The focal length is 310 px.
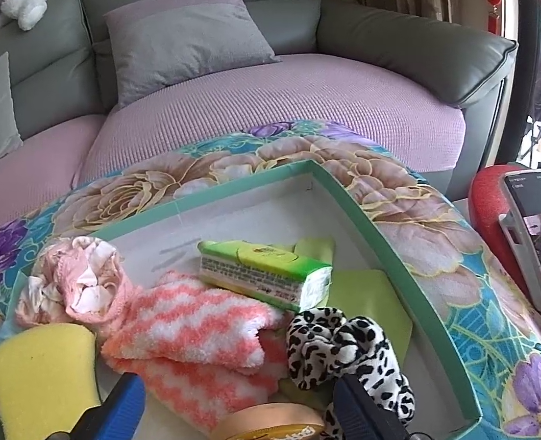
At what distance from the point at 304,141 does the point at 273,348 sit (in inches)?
10.86

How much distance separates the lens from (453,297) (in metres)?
0.175

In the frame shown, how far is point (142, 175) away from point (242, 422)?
0.339 metres

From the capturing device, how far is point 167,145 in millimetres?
461

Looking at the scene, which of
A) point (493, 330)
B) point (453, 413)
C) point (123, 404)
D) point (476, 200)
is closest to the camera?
point (123, 404)

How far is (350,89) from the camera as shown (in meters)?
0.561

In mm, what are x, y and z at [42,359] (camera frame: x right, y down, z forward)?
(-119, 67, 120)

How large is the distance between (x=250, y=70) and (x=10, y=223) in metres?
0.595

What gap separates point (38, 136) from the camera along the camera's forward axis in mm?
696

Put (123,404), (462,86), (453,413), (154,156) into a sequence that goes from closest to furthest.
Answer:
(123,404)
(453,413)
(154,156)
(462,86)

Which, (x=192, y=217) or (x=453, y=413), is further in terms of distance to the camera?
(x=192, y=217)

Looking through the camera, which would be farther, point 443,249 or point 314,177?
point 314,177

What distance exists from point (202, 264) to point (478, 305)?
0.177 meters

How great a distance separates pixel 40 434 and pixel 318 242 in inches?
8.53

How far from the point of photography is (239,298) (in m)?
0.152

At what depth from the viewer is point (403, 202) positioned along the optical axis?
26.0 cm

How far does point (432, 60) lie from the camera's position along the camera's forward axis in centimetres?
60.0

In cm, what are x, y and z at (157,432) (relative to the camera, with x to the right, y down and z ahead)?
(-6.4, 11.9, 14.0)

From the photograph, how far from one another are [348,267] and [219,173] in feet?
0.629

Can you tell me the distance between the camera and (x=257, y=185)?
266 mm

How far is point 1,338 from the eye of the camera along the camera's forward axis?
144 millimetres

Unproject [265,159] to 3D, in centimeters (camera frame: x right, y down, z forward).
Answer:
(-0.5, -6.9, 35.1)

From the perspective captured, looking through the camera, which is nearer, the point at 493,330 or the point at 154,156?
the point at 493,330
